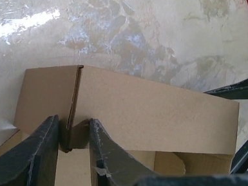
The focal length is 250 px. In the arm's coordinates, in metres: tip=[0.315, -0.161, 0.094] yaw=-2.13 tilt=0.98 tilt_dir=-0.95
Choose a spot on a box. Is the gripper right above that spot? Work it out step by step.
Box: at (154, 110)
Going straight down, the gripper lands at: (73, 122)
Offset right in the picture ~ 0.061 m
Offset up in the picture ~ 0.004 m
Picture right, in the arm's axes = (cos(yaw), sin(yaw)) = (cos(-2.13), sin(-2.13)) = (-0.531, -0.848)
Picture up, in the arm's axes = (-sin(yaw), cos(yaw)) = (0.848, -0.531)
Move = offset right * picture right + offset up * picture up = 0.061 * (-0.531, -0.848) + 0.004 * (0.848, -0.531) = (-0.029, -0.054) m
Goal = tip + move = (0.315, -0.161) + (-0.029, -0.054) = (0.286, -0.215) m
Distance to move = sqrt((-0.029)**2 + (-0.054)**2) = 0.061 m
Lined up (within 0.02 m)? 0.061 >= 0.02, so no
